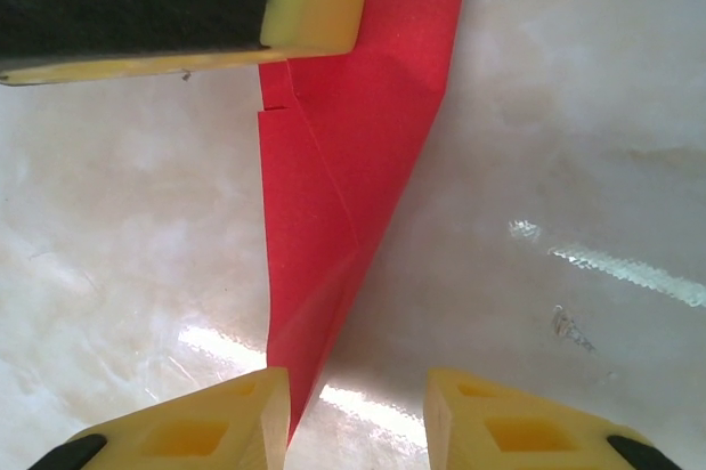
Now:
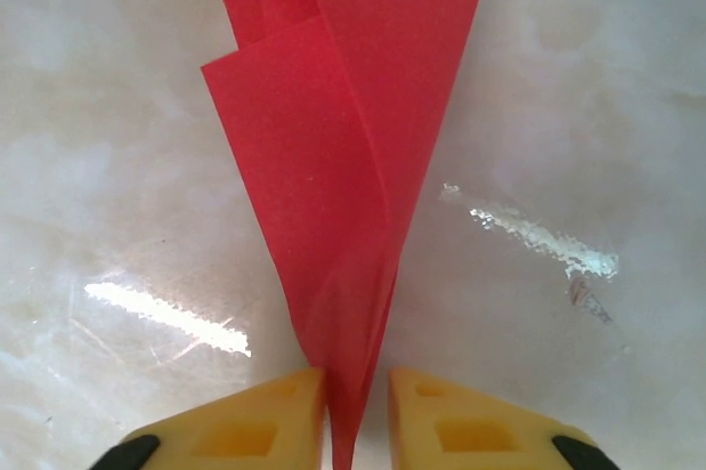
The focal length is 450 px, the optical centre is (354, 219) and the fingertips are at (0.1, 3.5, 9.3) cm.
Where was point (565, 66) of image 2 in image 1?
[528, 136]
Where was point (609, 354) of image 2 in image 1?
[597, 379]
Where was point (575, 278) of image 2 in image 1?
[557, 312]
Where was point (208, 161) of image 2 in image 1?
[255, 228]
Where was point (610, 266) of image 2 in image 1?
[589, 300]
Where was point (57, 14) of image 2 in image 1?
[153, 131]
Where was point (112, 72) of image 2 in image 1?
[188, 168]
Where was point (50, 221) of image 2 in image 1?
[148, 277]
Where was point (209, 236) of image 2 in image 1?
[258, 285]
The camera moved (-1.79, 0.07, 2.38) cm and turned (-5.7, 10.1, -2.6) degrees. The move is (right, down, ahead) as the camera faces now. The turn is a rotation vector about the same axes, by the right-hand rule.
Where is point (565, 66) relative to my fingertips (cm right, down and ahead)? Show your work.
Match in image 1: (528, 136)
Lens distortion: small
Without the rotation = (528, 136) rotated by (5.7, -10.1, 2.6) degrees = (449, 100)
Shift in x = 449 - 565 = -116 px
Pixels from centre = 449 - 354 = 95 px
Depth = (focal length · move right - pixels from centre · move ahead) / shift = (450 · (-1.79) - 95 · 2.38) / (-116) = (-805.5 - 226.1) / (-116) = -1031.6 / (-116) = 8.9 cm
Right of the camera = (x - centre x) · depth / focal length = (565 - 354) · 8.9 / 450 = 4.2 cm
Down from the camera = (y - centre y) · depth / focal length = (66 - 219) · 8.9 / 450 = -3.0 cm
Offset = (right, down, depth) - fingertips = (4.2, -3.0, 8.9) - (0.1, 3.5, 9.3) = (4.1, -6.5, -0.4) cm
Is that point where the fingertips would close? no
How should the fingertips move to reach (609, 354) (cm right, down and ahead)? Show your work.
Match in image 1: (597, 379)
Lens distortion: small
Without the rotation = (597, 379) rotated by (5.7, -10.1, 2.6) degrees = (492, 329)
Shift in x = 492 - 609 = -117 px
Pixels from centre = 492 - 354 = 138 px
Depth = (focal length · move right - pixels from centre · move ahead) / shift = (450 · (-1.79) - 138 · 2.38) / (-117) = (-805.5 - 328.44) / (-117) = -1133.94 / (-117) = 9.7 cm
Right of the camera = (x - centre x) · depth / focal length = (609 - 354) · 9.7 / 450 = 5.5 cm
Down from the camera = (y - centre y) · depth / focal length = (354 - 219) · 9.7 / 450 = 2.9 cm
Offset = (right, down, depth) - fingertips = (5.5, 2.9, 9.7) - (0.1, 3.5, 9.3) = (5.4, -0.6, 0.4) cm
Is that point where the fingertips would close? no
